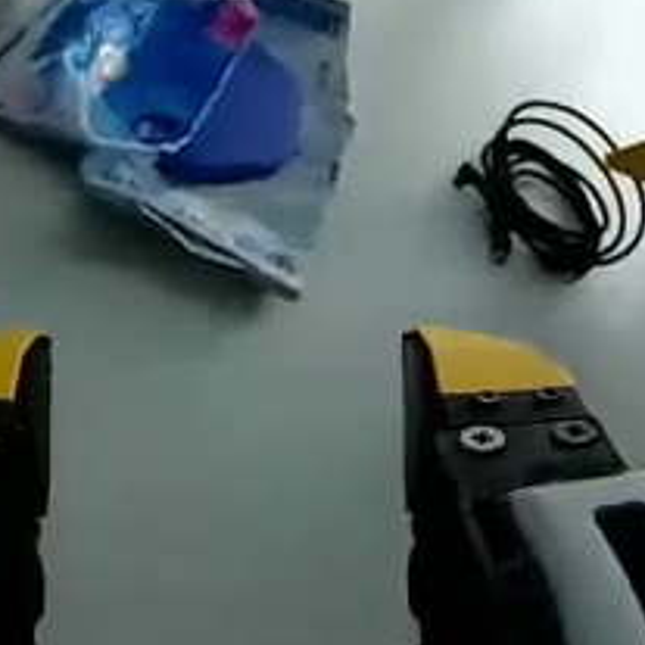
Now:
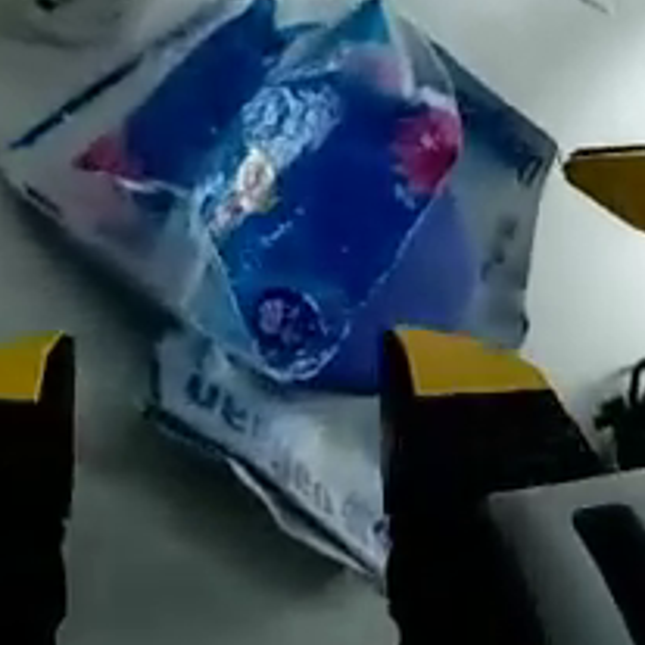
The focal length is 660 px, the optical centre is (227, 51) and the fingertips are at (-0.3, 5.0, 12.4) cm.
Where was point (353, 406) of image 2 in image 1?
[229, 191]
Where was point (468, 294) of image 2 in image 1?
[301, 112]
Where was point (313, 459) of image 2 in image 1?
[205, 215]
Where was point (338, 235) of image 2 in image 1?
[177, 80]
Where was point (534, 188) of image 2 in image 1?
[340, 37]
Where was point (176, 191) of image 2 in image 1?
[65, 78]
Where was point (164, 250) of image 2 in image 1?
[65, 101]
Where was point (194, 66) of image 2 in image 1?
[63, 18]
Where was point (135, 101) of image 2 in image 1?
[32, 48]
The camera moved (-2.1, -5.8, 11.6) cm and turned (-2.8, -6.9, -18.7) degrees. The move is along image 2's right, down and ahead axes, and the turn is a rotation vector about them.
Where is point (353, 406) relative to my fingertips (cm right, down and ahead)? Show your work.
Same point in image 1: (229, 191)
Lens distortion: too large to triangulate
Depth ≈ 18.3 cm
Right of the camera ≈ 4.0 cm
Down from the camera ≈ 11.2 cm
Offset = (right, down, depth) − fingertips = (4.0, 11.2, 18.3) − (-0.3, 5.0, 12.4) = (4.3, 6.2, 5.9) cm
If I closed now, would that point be between the fingertips? no
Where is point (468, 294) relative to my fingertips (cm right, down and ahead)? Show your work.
Same point in image 1: (301, 112)
Lens distortion: too large to triangulate
Depth ≈ 22.4 cm
Right of the camera ≈ 9.1 cm
Down from the camera ≈ 9.1 cm
Offset = (right, down, depth) − fingertips = (9.1, 9.1, 22.4) − (-0.3, 5.0, 12.4) = (9.4, 4.1, 10.0) cm
If I closed now, would that point be between the fingertips? no
